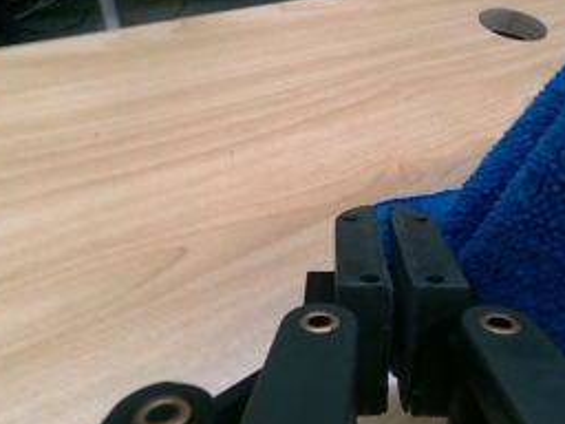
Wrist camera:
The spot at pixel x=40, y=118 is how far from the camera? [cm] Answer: roughly 23.9 cm
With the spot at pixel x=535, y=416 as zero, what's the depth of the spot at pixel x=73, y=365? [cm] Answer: roughly 10.4 cm
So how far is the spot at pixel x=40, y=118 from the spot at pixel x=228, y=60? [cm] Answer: roughly 10.2 cm
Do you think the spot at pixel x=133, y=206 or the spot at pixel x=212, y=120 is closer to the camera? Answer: the spot at pixel x=133, y=206
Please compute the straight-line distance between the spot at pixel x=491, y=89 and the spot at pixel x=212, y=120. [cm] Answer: roughly 16.0 cm
